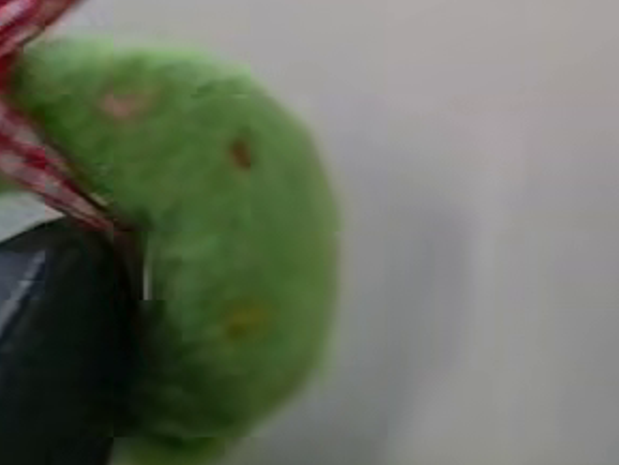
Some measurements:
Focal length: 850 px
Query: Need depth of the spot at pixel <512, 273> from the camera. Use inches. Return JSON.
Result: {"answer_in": 5.0}
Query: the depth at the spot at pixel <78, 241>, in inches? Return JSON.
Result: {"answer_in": 3.3}
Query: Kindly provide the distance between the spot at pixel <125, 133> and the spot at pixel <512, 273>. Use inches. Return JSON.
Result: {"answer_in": 2.6}
